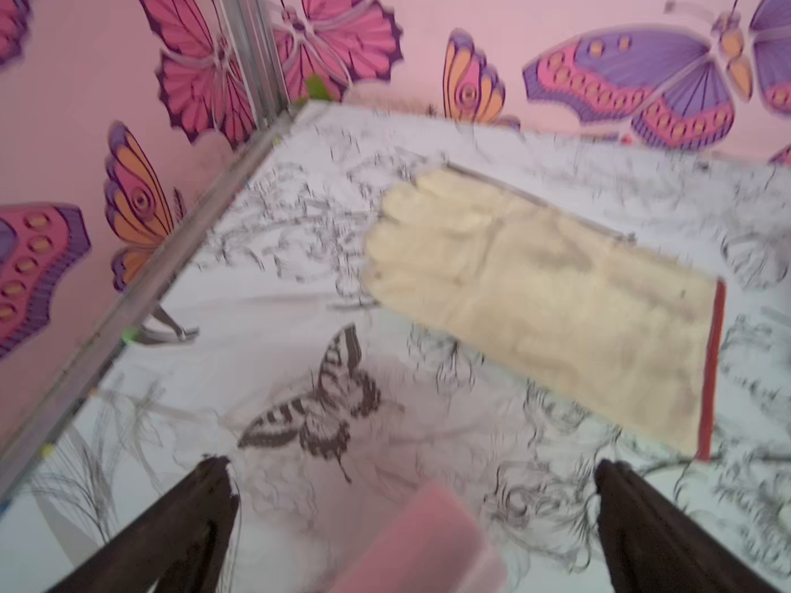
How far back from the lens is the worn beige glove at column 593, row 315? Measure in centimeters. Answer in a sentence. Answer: Looking through the camera, the worn beige glove at column 593, row 315 is about 24.5 cm away.
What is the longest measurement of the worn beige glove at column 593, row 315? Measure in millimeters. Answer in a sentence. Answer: Based on the photo, the length of the worn beige glove at column 593, row 315 is estimated at 235 mm.
